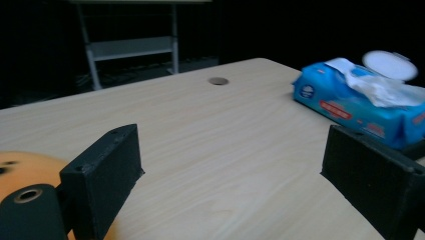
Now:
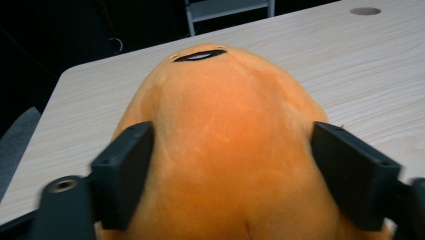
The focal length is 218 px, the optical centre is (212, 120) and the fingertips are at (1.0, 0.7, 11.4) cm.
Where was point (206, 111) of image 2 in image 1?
out of view
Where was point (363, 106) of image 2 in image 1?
[187, 174]
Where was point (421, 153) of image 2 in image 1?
[213, 215]
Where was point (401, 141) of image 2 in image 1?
[202, 206]
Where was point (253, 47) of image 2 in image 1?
[117, 114]
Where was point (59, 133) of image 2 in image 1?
out of view
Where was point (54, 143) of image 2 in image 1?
out of view
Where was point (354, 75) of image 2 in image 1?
[191, 144]
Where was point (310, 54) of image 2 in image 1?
[163, 122]
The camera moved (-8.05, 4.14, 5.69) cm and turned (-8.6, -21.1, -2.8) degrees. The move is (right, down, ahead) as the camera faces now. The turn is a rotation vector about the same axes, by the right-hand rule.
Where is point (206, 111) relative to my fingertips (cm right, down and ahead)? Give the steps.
Match in image 1: out of view, so can't triangulate
Depth ≈ 8.3 cm
Right of the camera = (x - centre x) · depth / focal length = (206 - 212) · 8.3 / 218 = -0.2 cm
Down from the camera = (y - centre y) · depth / focal length = (111 - 120) · 8.3 / 218 = -0.3 cm
Offset = (right, down, depth) - fingertips = (-0.2, -0.3, 8.3) - (1.0, 0.7, 11.4) = (-1.2, -1.0, -3.1) cm
Is that point where the fingertips would close? no
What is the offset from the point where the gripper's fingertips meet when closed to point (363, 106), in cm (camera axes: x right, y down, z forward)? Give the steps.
Match in image 1: (187, 174)
Lens distortion: small
With the camera's turn undone = (187, 174) rotated by (8.6, 21.1, 2.8) degrees = (266, 142)
Shift in x = 266 - 363 = -97 px
Pixels from centre = 266 - 212 = 54 px
Depth = (focal length · move right - pixels from centre · move ahead) / shift = (218 · (-8.05) - 54 · 5.69) / (-97) = (-1754.9 - 307.26) / (-97) = -2062.16 / (-97) = 21.3 cm
Right of the camera = (x - centre x) · depth / focal length = (363 - 212) · 21.3 / 218 = 14.8 cm
Down from the camera = (y - centre y) · depth / focal length = (106 - 120) · 21.3 / 218 = -1.4 cm
Offset = (right, down, depth) - fingertips = (14.8, -1.4, 21.3) - (1.0, 0.7, 11.4) = (13.8, -2.1, 9.9) cm
Is that point where the fingertips would close? no
